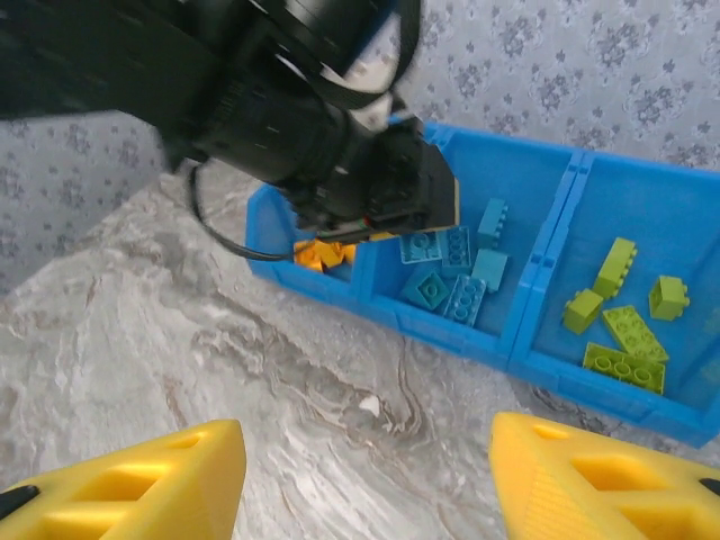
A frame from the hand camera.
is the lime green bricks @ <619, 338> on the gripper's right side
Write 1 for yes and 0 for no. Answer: 1
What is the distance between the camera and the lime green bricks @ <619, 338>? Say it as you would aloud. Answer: Forty-two centimetres
